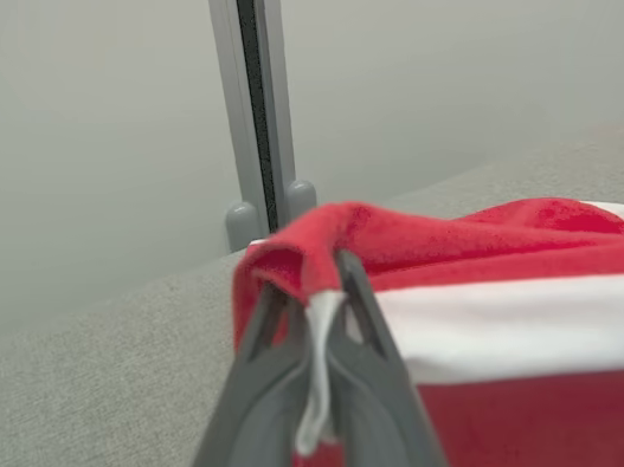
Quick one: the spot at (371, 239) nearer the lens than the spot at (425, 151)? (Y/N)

Y

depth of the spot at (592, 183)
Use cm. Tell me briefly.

Roughly 41.3 centimeters.

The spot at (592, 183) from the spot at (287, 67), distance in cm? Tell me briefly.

Around 35.9 centimeters.

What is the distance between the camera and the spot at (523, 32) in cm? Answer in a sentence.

Its depth is about 77.1 centimeters.

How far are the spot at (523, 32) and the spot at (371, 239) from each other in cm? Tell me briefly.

roughly 77.3 centimeters

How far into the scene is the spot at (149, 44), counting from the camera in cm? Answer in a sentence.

That's 56.0 centimeters.

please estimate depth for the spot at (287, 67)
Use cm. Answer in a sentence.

The depth is 64.3 centimeters.

